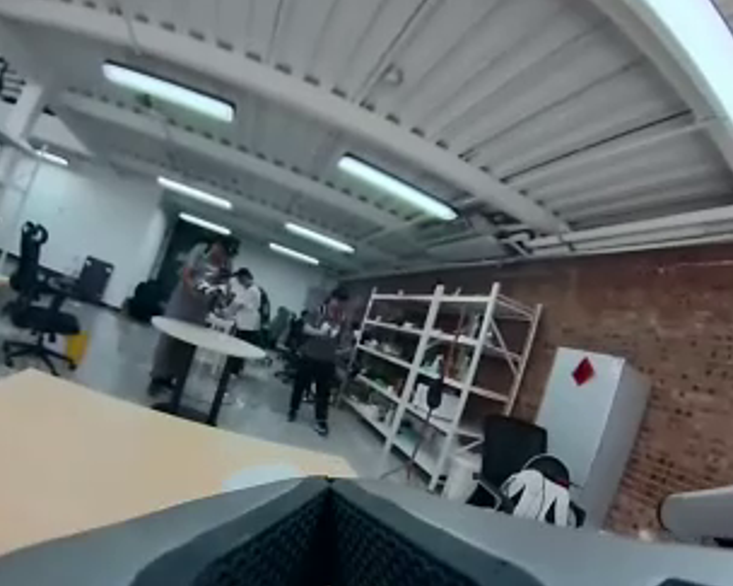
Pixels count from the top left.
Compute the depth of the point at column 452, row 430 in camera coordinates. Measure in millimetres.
3010
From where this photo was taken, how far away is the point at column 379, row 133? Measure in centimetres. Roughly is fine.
279
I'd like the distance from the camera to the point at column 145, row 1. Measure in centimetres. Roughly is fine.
188
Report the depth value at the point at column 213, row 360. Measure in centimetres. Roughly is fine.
464
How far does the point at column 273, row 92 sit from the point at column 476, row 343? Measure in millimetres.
2663
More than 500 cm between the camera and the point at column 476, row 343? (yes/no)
no
